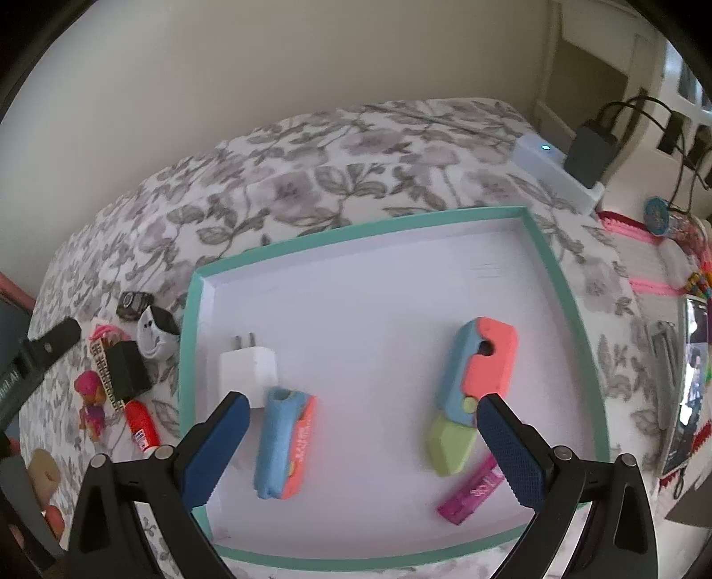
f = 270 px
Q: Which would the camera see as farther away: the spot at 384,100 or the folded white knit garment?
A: not found
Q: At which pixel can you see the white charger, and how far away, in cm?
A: 247,372, 16.6 centimeters
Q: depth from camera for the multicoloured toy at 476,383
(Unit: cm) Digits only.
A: 15.1
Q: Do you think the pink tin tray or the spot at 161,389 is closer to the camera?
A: not in this picture
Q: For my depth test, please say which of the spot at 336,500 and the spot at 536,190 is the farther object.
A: spot at 536,190
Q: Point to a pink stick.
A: 470,492
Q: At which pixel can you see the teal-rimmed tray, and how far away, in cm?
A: 565,285, 15.8 centimeters
